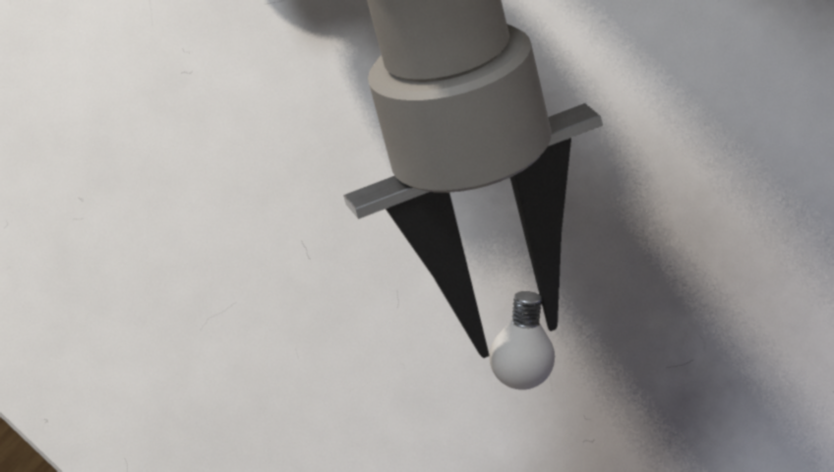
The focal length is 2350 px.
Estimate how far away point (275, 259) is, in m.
1.38
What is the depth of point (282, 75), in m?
1.40
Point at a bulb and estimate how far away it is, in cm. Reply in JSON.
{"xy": [522, 346], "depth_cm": 113.2}
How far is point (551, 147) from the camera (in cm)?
110.1
